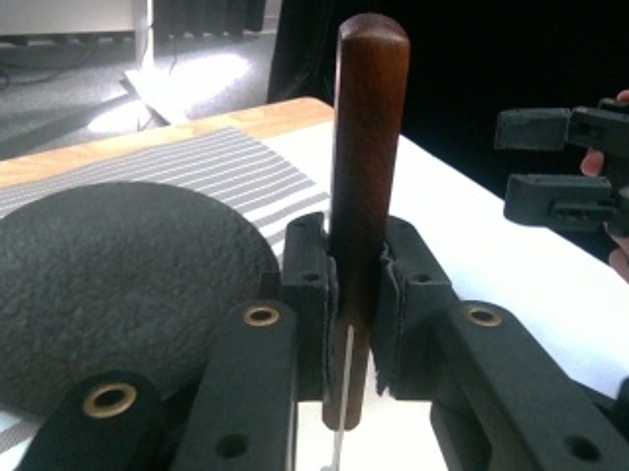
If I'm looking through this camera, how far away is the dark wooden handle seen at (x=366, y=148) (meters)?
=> 0.079 m
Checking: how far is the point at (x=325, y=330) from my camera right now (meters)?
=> 0.079 m
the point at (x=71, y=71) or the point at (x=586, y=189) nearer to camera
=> the point at (x=586, y=189)
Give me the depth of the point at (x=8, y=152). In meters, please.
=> 1.319 m
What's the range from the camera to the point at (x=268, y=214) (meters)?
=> 0.405 m
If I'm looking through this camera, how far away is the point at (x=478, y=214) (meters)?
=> 0.490 m
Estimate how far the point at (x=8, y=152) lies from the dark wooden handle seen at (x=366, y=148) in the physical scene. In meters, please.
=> 1.596 m
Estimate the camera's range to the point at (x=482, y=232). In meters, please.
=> 0.465 m
